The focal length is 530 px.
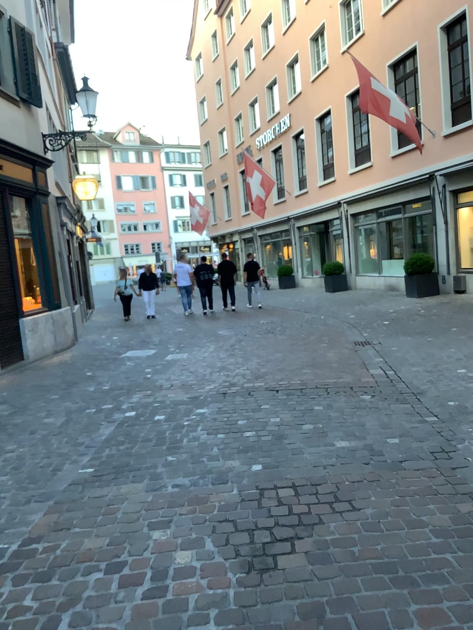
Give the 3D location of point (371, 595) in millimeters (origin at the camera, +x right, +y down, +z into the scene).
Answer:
(515, 1085, 1991)

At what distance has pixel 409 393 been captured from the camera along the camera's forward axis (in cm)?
474

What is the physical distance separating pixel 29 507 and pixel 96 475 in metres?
0.48

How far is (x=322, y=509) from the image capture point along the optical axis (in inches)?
106

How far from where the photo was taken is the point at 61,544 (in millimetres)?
2617

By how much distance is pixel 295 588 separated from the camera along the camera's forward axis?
6.78 ft

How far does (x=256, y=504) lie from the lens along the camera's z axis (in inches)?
111

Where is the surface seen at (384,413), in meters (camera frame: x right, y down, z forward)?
(1.20, 0.85, 4.27)

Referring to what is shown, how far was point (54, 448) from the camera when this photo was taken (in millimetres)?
4121

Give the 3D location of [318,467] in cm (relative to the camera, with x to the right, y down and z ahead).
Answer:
(51, 98, 326)

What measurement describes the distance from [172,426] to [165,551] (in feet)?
6.51

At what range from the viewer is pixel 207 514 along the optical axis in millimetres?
2750

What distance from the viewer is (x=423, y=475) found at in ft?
9.97

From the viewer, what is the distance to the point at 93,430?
447 cm

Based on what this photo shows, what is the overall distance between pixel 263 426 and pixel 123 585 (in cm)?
212
